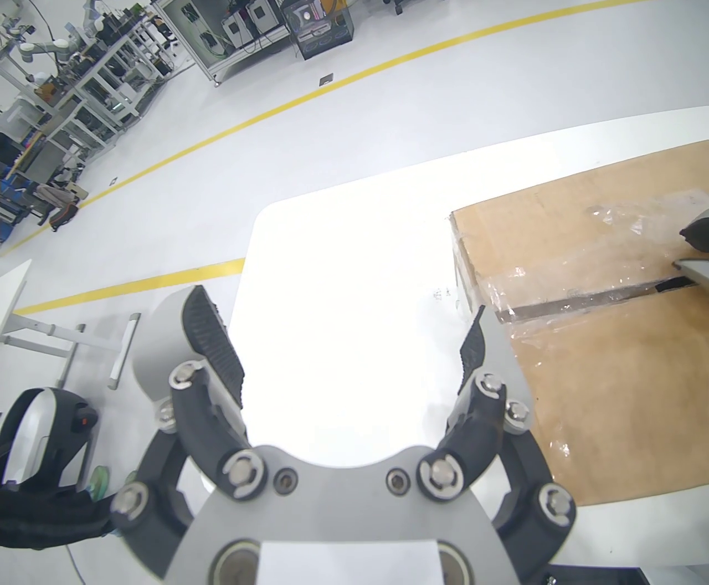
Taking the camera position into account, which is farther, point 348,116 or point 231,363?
point 348,116

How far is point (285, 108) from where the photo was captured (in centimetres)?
203.8

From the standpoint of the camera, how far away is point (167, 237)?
191.2 centimetres

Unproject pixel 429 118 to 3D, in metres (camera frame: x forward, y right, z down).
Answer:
(1.430, 0.462, -0.978)

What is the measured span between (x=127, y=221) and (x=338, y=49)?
7.829 ft

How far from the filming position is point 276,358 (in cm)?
46.3

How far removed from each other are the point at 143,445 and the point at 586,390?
1.72 meters

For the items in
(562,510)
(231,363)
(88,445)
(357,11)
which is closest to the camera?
(562,510)

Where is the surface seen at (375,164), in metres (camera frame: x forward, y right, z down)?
(1.435, 0.163, -0.714)

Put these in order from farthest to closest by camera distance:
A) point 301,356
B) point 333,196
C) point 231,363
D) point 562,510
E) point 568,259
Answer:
point 333,196 → point 301,356 → point 568,259 → point 231,363 → point 562,510

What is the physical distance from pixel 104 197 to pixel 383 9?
340.3 cm

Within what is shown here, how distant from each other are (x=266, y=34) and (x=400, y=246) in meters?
3.25

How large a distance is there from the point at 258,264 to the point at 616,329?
55.4 cm

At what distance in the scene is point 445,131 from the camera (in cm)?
135.0

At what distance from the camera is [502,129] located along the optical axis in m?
1.23

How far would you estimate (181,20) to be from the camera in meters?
2.32

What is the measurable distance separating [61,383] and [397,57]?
3.28 metres

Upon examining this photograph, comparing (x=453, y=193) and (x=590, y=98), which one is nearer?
(x=453, y=193)

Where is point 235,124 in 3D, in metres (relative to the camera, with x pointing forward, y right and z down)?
(2.249, -0.964, -1.485)

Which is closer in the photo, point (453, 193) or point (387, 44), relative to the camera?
point (453, 193)

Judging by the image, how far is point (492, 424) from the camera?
0.07 m

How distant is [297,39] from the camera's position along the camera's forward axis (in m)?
2.16

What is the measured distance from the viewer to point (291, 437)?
1.307 ft
